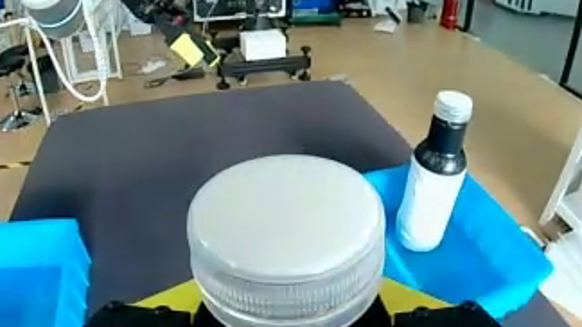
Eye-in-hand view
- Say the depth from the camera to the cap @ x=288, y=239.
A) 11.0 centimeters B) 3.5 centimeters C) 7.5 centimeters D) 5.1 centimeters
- C
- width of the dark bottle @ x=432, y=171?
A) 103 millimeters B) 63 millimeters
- B
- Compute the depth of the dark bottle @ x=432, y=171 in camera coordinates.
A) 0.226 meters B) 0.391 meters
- B
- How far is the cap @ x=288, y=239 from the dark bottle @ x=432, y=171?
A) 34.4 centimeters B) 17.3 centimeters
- A
